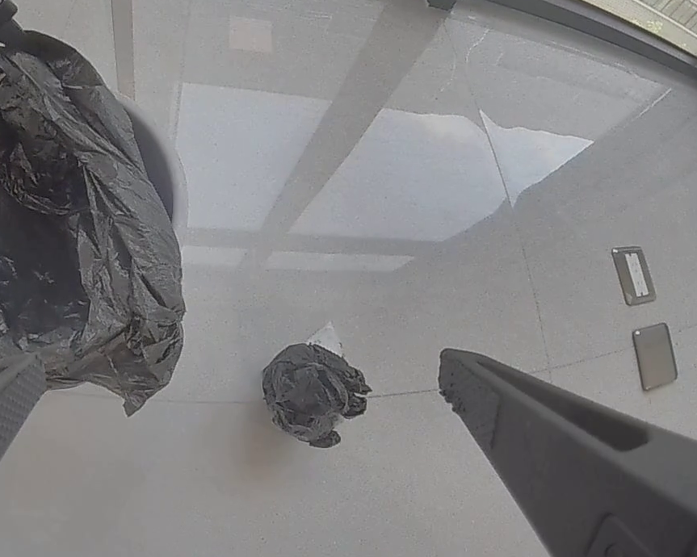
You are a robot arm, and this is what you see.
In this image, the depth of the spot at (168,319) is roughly 0.241 meters.
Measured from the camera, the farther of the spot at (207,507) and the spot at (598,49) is the spot at (598,49).
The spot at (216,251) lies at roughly 0.512 meters from the camera.
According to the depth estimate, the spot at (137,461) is 0.420 meters from the camera.
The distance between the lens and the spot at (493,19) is 0.934 meters.
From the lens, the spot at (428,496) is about 0.536 meters away.
